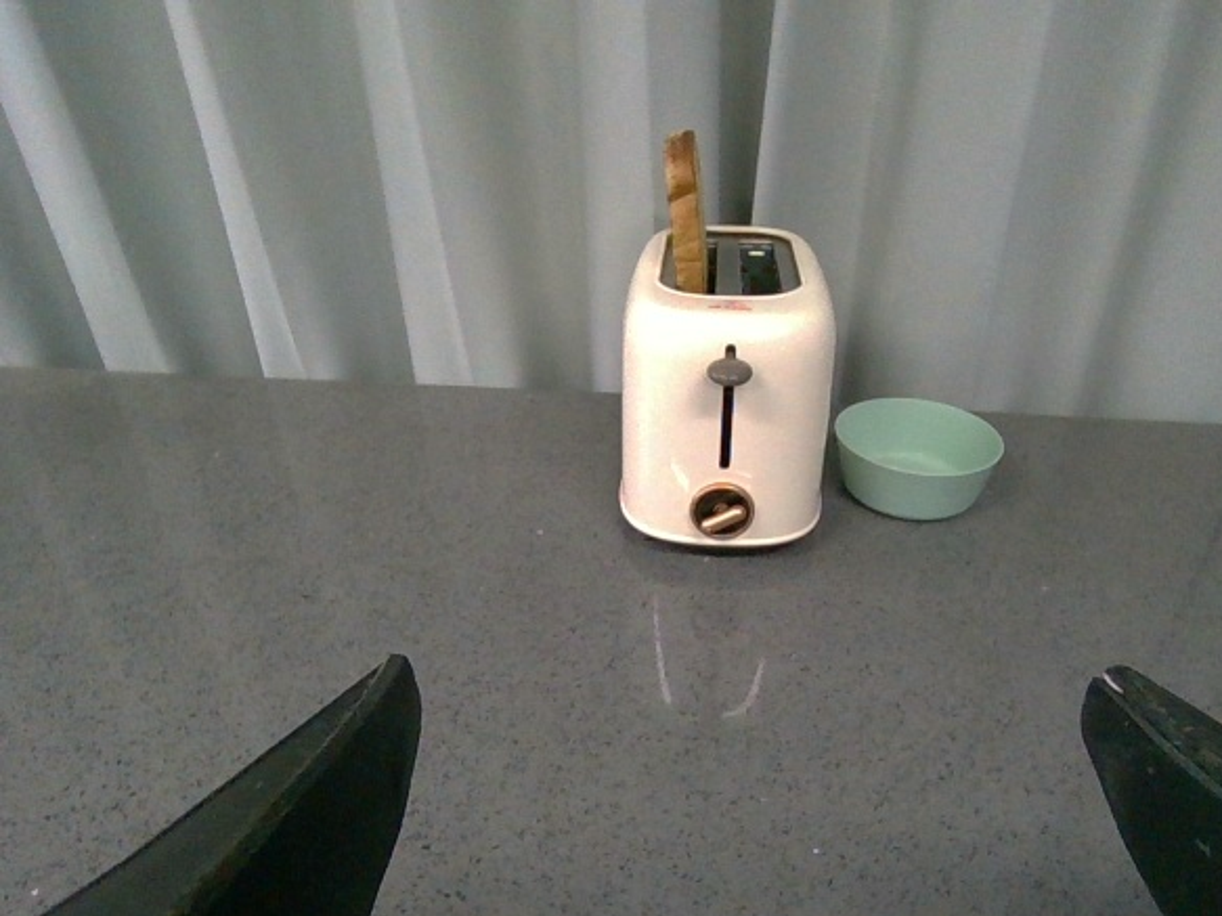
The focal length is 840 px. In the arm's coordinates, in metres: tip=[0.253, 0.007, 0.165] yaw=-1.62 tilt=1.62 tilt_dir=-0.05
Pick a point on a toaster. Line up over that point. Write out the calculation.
Toaster: pixel (728, 386)
Going straight down, the gripper lands: below the image
Error right in the image ~ 0.025 m
Error up in the image ~ 0.360 m
Image right, in the arm's axes = (cos(yaw), sin(yaw)) = (cos(-1.62), sin(-1.62)) = (-0.049, -0.999)
Image up, in the arm's axes = (-sin(yaw), cos(yaw)) = (0.999, -0.049)
Move = error right * image right + error up * image up = 0.025 * (-0.049, -0.999) + 0.360 * (0.999, -0.049) = (0.358, -0.043) m
New position = tip + move = (0.253, 0.007) + (0.358, -0.043) = (0.611, -0.036) m
Distance to move = sqrt(0.358**2 + (-0.043)**2) = 0.361 m
Lined up before the move (within 0.02 m)? 0.361 >= 0.02, so no
